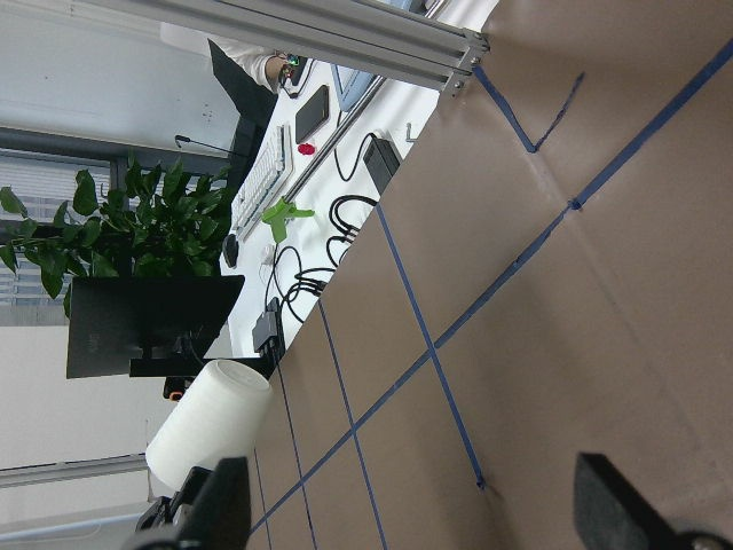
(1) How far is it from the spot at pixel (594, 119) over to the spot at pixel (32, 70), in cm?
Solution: 373.9 cm.
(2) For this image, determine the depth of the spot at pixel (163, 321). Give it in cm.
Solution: 113.0 cm.
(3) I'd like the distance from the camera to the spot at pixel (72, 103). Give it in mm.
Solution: 3440 mm.
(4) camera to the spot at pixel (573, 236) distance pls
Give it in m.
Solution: 0.463 m.
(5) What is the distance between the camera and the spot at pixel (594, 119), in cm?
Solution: 44.7 cm.
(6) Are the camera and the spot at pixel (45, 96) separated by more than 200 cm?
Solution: Yes.
